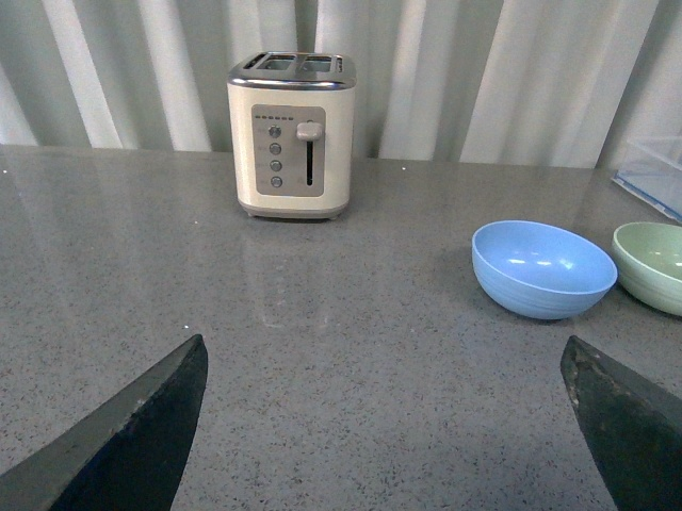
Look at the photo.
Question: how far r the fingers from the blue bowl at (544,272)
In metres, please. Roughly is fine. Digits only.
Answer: 0.41

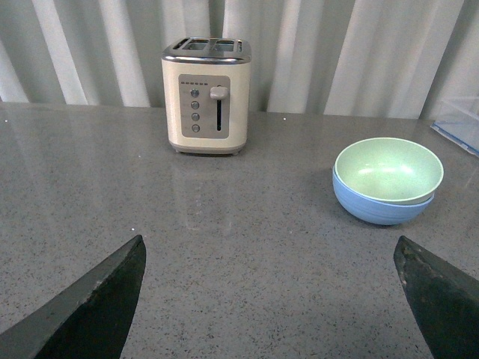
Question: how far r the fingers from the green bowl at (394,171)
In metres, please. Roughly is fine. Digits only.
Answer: 0.42

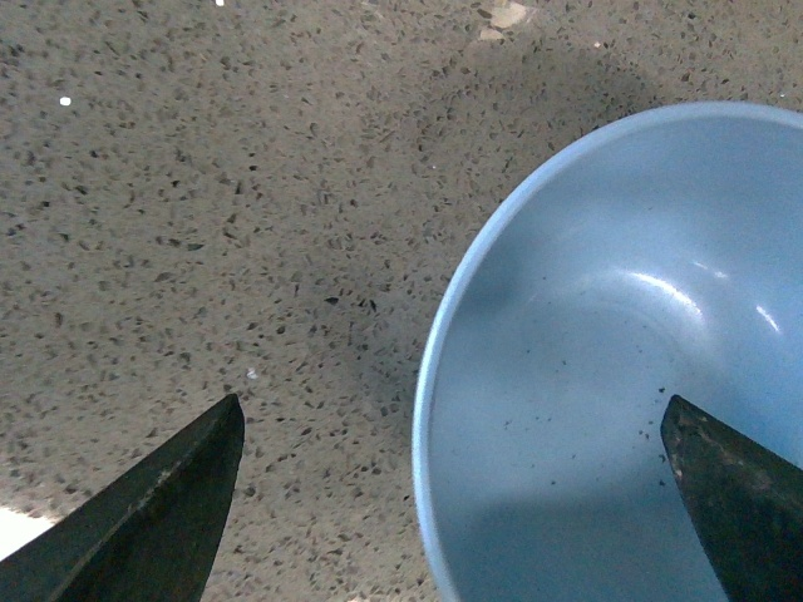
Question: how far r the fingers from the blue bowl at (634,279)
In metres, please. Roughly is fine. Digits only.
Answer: 0.08

